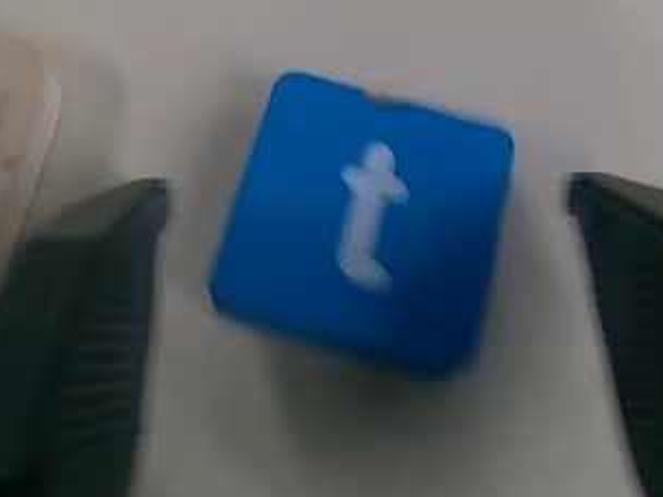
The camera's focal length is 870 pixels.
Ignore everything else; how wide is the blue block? 3.1 centimetres.
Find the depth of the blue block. 10.0 centimetres.
